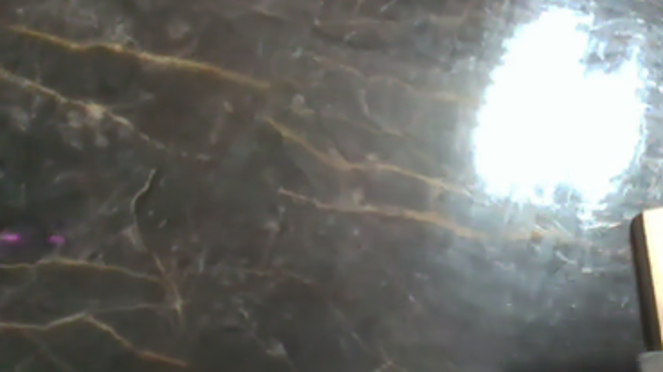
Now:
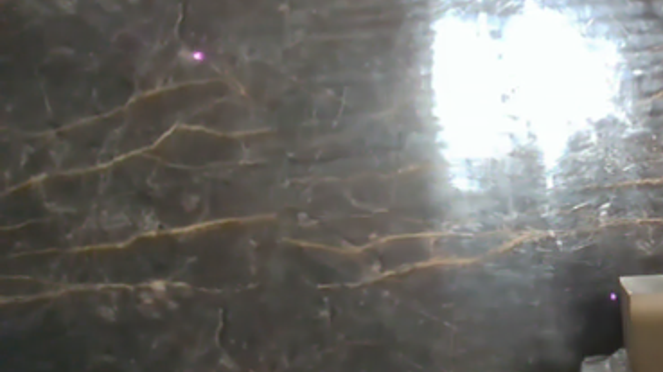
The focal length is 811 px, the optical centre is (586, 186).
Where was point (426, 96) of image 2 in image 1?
[503, 19]
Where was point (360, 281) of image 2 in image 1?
[331, 204]
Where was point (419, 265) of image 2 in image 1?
[409, 214]
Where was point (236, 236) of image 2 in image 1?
[211, 90]
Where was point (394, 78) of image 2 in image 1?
out of view
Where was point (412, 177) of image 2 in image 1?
[445, 107]
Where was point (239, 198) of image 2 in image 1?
[235, 48]
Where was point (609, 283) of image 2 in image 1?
[625, 328]
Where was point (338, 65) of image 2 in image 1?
out of view
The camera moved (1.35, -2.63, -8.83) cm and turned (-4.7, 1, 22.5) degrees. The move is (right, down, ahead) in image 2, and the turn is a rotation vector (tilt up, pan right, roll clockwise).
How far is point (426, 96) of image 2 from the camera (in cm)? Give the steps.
Match in image 1: (503, 19)
Lens distortion: small
Without the rotation = (503, 19) rotated by (4.7, -1, -22.5) degrees = (415, -2)
Shift in y = -2 - 96 = -98 px
Pixels from centre = -2 - 186 = -188 px
Depth = (focal length * move down - pixels from centre * move ahead) / shift = (811 * (-2.63) - (-188) * (-8.83)) / (-98) = (-2132.93 - 1660.04) / (-98) = -3792.97 / (-98) = 38.7 cm
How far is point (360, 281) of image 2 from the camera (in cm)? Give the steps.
Match in image 1: (331, 204)
Lens distortion: small
Without the rotation = (331, 204) rotated by (4.7, -1, -22.5) degrees = (330, 238)
Shift in y = 238 - 281 = -43 px
Pixels from centre = 238 - 186 = 52 px
Depth = (focal length * move down - pixels from centre * move ahead) / shift = (811 * (-2.63) - 52 * (-8.83)) / (-43) = (-2132.93 - (-459.16)) / (-43) = -1673.77 / (-43) = 38.9 cm
